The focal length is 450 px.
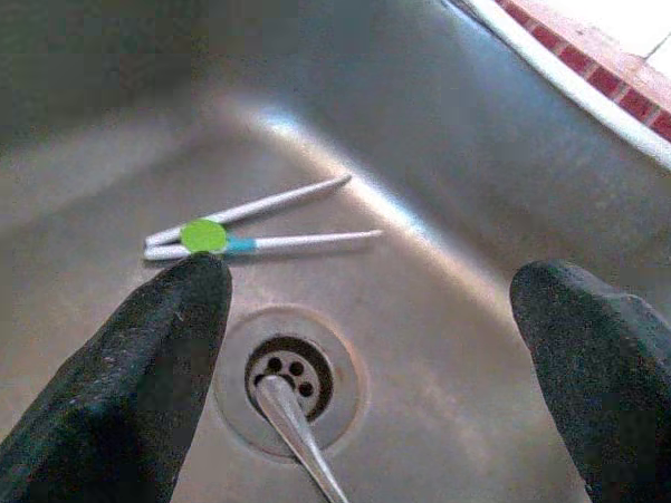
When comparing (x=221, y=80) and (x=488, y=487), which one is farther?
(x=221, y=80)

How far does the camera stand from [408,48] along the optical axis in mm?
253

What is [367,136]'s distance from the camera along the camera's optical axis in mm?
298

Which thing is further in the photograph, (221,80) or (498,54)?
(221,80)

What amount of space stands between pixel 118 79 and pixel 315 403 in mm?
211

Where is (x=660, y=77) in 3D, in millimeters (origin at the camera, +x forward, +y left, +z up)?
(262, -191, 102)

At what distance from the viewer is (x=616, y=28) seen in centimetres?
26.8

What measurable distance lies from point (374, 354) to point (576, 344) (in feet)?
0.66

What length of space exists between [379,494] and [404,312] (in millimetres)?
107

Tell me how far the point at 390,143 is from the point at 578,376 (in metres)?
0.23

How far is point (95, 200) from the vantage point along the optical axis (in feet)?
0.82

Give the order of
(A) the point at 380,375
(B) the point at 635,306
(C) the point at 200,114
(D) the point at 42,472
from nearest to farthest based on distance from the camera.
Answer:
(D) the point at 42,472 → (B) the point at 635,306 → (A) the point at 380,375 → (C) the point at 200,114

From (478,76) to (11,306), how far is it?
0.858ft

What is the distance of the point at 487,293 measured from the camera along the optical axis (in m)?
0.30

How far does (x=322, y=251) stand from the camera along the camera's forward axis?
11.61 inches

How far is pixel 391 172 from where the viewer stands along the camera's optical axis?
30.3 centimetres

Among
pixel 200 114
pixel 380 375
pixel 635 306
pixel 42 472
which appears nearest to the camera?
pixel 42 472

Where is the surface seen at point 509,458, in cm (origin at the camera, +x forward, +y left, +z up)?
(26.1, -10.1, -12.0)

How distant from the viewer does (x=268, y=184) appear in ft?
1.01

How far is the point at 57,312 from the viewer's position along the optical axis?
21.9 cm

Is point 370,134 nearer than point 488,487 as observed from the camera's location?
No

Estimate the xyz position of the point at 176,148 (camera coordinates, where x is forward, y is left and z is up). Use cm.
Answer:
(28.8, 10.2, 6.6)

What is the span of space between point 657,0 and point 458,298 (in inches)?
8.14
